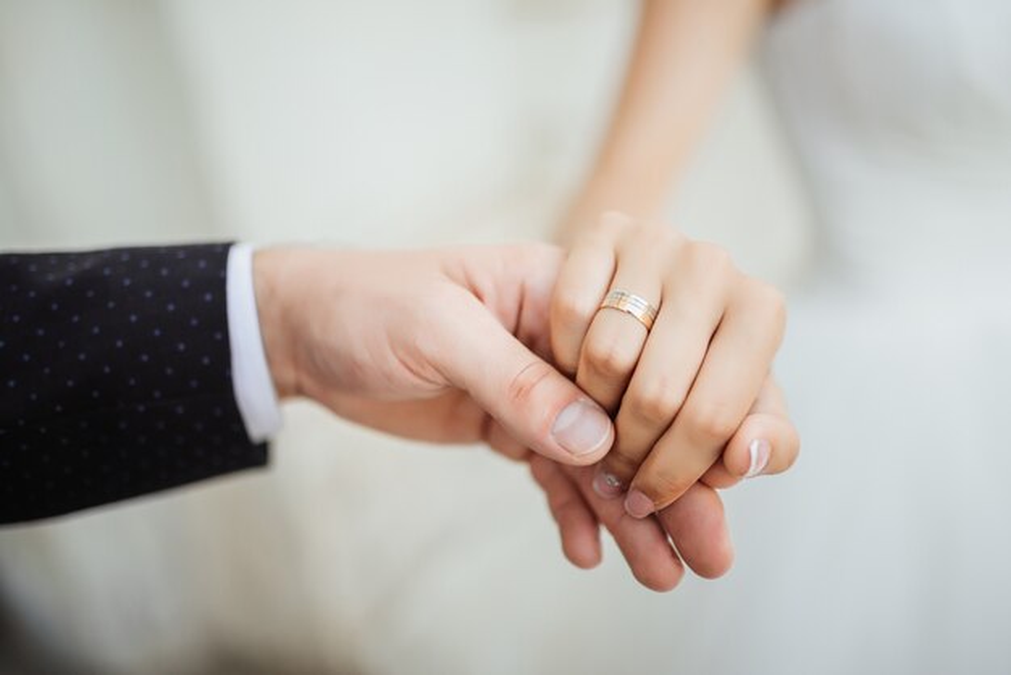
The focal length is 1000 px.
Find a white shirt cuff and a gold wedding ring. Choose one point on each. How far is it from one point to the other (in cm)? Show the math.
White shirt cuff: pixel (249, 351), depth ~ 35.9 cm
Gold wedding ring: pixel (632, 307), depth ~ 30.3 cm
Difference in the image plane ~ 13.1 cm
Depth difference = 35.9 - 30.3 = 5.6 cm
Straight-line distance = sqrt(difference in the image plane**2 + depth difference**2) = sqrt(13.1**2 + 5.6**2) = 14.2 cm
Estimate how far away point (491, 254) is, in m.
0.343
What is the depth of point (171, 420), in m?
0.359
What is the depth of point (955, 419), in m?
0.414
